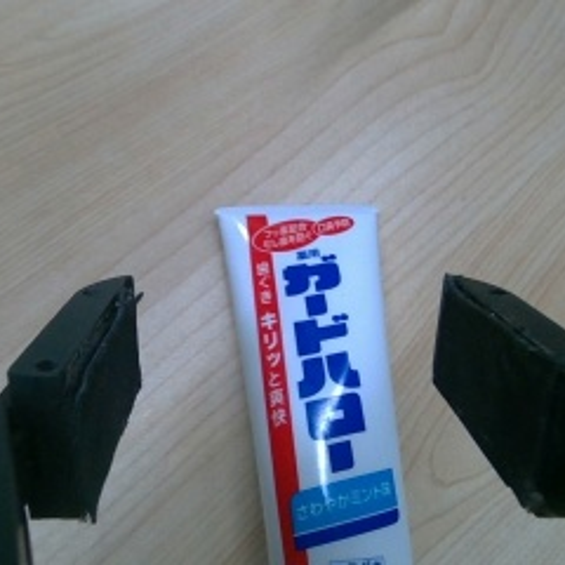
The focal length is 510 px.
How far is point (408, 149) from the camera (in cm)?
21.0
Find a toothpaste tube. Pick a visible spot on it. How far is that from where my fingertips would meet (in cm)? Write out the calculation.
Where the fingertips would meet: at (279, 316), depth ≈ 11.4 cm
Toothpaste tube: at (300, 248), depth ≈ 17.9 cm
Forward = object depth - fingertip depth = 17.9 - 11.4 = 6.5 cm
Right of the fingertips ≈ 1.3 cm
Down from the fingertips ≈ -2.0 cm
Total distance = sqrt(forward^2 + right^2 + down^2) = sqrt(6.5^2 + 1.3^2 + (-2.0)^2) = 6.9 cm
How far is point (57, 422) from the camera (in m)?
0.067
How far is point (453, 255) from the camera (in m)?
0.198
